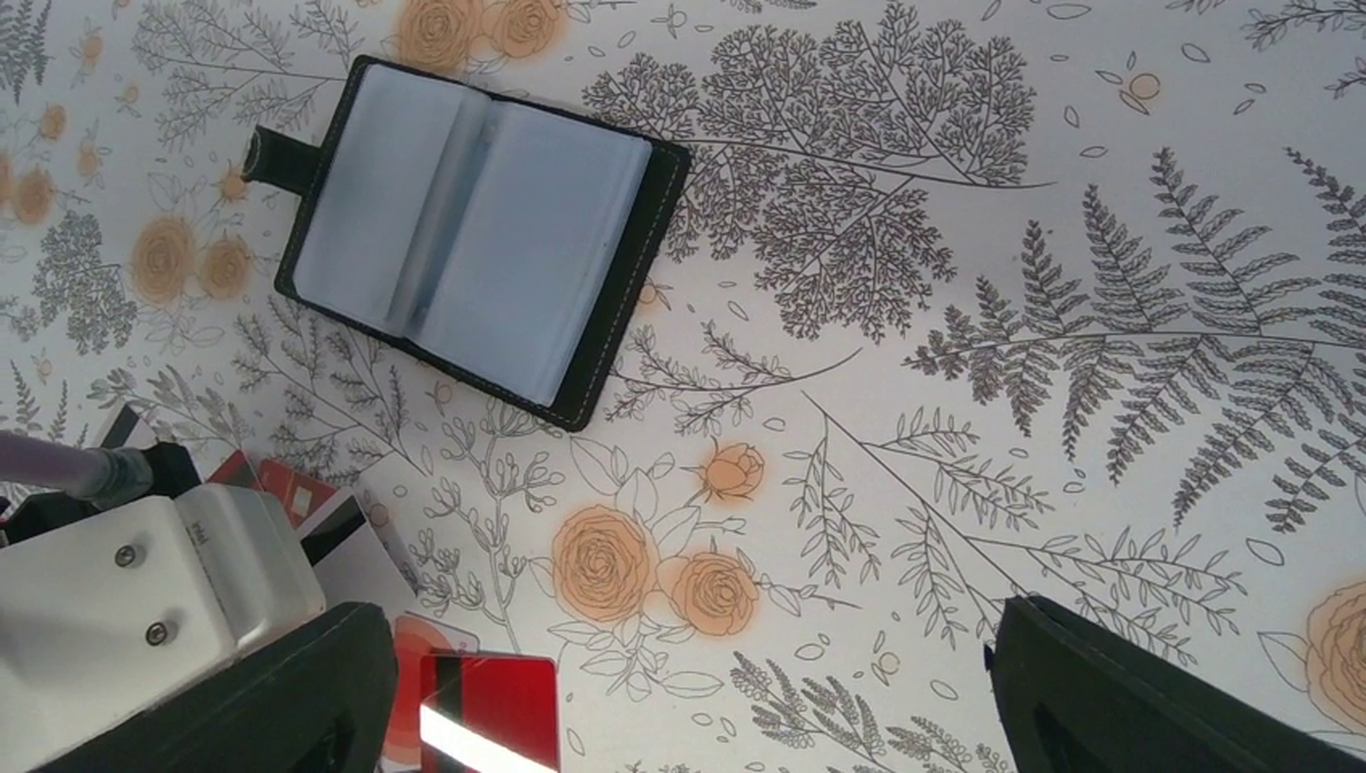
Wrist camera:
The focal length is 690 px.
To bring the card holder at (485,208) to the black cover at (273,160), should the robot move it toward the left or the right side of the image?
left
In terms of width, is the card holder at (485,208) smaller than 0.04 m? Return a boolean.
false
